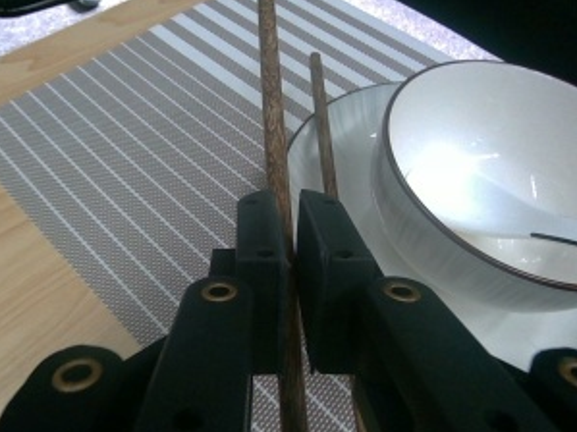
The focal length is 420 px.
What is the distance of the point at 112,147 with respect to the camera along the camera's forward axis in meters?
0.24

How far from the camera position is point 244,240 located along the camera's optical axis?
83mm

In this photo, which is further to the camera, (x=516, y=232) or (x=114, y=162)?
(x=114, y=162)

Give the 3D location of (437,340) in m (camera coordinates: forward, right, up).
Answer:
(0.063, 0.021, -0.018)

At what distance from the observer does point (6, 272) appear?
190 millimetres

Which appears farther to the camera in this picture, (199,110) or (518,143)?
(199,110)

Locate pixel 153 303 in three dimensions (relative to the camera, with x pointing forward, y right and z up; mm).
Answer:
(192, -64, -41)

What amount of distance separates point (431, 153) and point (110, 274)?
0.546ft

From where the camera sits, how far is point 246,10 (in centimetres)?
33.3

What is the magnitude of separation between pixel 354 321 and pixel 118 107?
0.769 ft

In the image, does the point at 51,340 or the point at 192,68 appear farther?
the point at 192,68

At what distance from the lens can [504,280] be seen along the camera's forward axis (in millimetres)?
145

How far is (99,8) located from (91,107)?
127.8 cm

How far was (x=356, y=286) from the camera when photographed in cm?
7.9

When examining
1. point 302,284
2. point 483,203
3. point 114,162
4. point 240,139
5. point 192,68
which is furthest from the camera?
point 192,68

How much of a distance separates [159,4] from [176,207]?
0.20 m

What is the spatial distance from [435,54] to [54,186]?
283 millimetres

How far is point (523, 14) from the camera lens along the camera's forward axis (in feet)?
3.12

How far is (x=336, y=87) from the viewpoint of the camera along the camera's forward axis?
292mm

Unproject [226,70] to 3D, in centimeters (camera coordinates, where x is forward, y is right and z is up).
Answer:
(28.9, -4.4, 10.2)

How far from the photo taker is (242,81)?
284 millimetres

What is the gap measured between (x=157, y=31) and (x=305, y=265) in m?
0.28

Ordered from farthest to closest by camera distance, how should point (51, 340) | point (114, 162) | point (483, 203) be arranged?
point (114, 162) → point (483, 203) → point (51, 340)
